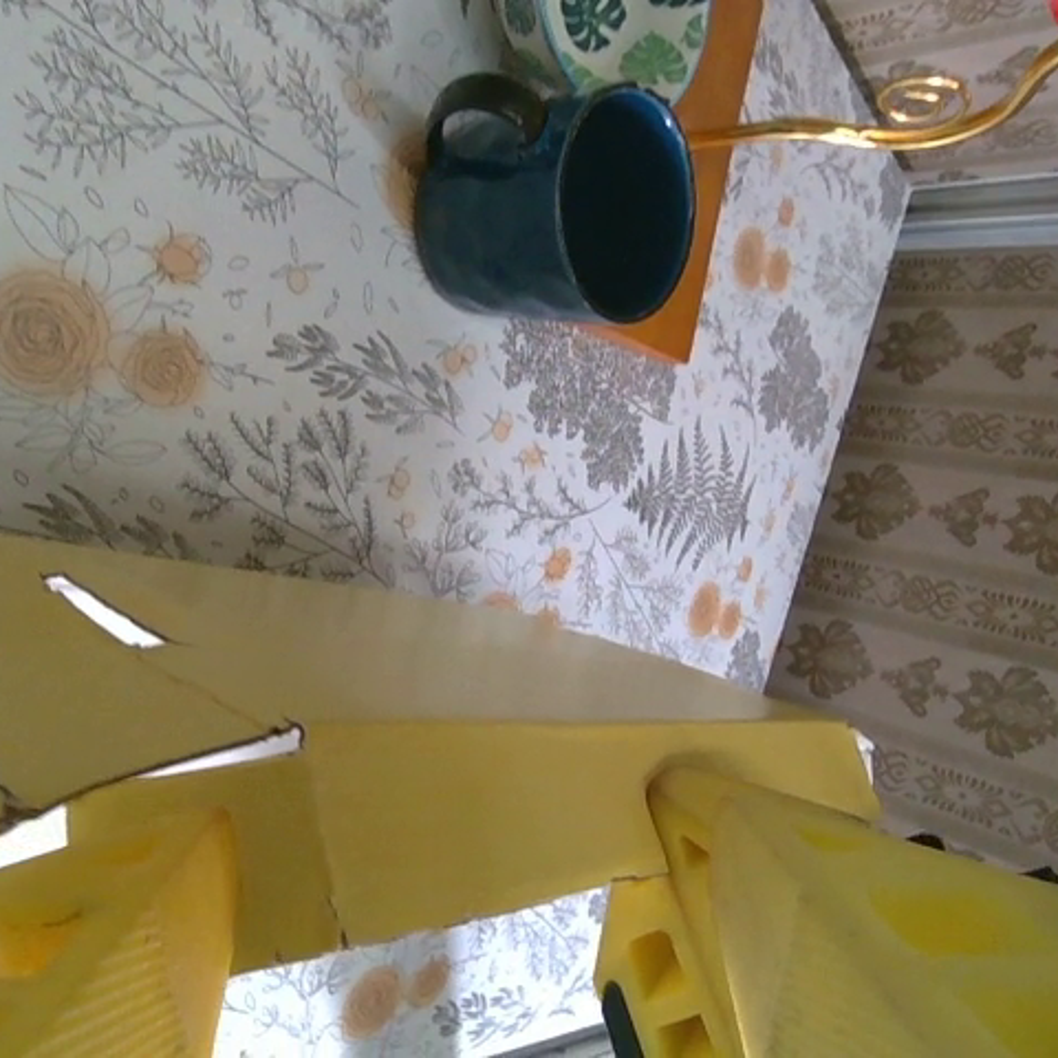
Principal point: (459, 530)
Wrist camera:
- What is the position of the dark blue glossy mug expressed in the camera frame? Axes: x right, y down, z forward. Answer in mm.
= 34, -115, 302
